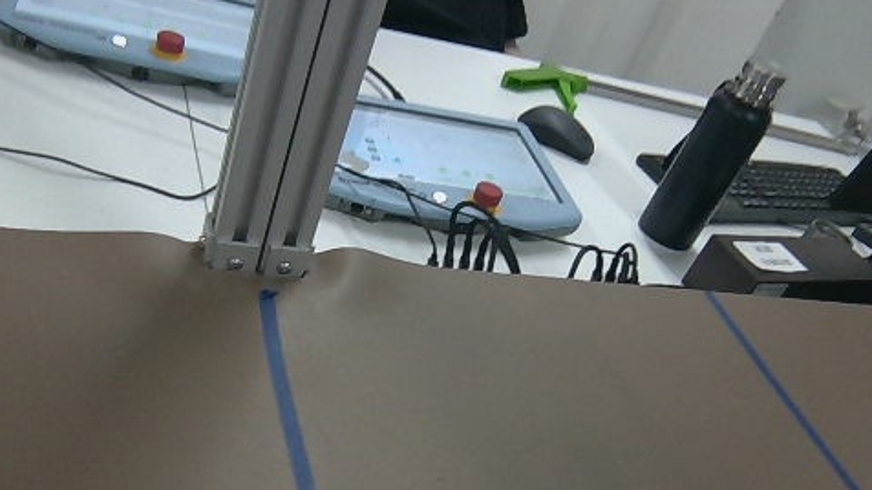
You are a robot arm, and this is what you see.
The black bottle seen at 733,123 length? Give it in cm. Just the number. 22.2
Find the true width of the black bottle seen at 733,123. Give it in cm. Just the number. 6.7
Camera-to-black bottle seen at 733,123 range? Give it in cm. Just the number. 91.2
